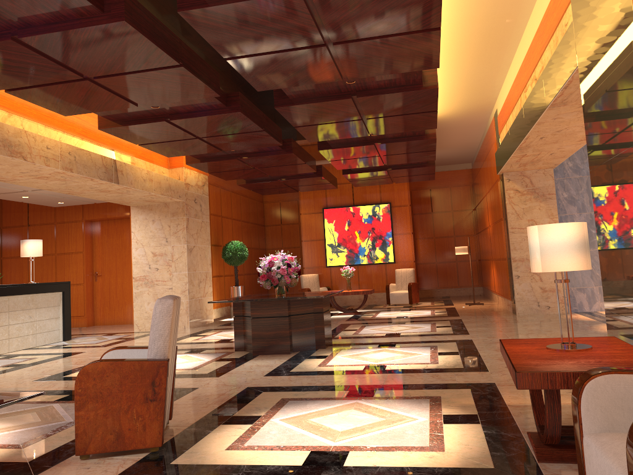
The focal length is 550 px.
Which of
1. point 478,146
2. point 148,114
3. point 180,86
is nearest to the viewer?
point 180,86

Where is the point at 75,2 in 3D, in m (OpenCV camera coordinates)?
(-1.98, -1.74, 4.49)

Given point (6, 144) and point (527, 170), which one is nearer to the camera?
point (6, 144)

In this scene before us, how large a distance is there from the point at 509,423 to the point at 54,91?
5723mm

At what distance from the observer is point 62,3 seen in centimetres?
449

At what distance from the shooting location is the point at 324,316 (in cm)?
764

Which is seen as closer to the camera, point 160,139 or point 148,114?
point 148,114

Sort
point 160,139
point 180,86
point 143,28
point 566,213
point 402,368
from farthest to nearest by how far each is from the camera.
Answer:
1. point 566,213
2. point 160,139
3. point 180,86
4. point 402,368
5. point 143,28

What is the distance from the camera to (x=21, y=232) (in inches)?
560

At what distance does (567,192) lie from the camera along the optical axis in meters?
10.5

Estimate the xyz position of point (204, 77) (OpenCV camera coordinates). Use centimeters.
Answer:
(-129, -160, 631)

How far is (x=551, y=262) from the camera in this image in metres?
3.18

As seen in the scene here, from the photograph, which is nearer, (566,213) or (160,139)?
(160,139)

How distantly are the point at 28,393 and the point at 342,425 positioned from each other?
1997mm

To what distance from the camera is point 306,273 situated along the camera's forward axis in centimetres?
1605

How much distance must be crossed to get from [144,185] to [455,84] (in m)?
5.97

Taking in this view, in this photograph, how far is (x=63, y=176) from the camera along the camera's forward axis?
8404 mm

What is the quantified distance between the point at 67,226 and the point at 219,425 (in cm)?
1151

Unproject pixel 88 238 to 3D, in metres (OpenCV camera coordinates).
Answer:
(-5.82, 0.58, 14.01)

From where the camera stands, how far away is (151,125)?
787cm

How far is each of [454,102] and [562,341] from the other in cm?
811

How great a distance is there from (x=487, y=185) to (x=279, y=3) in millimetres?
9687

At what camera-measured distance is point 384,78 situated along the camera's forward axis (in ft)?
22.1
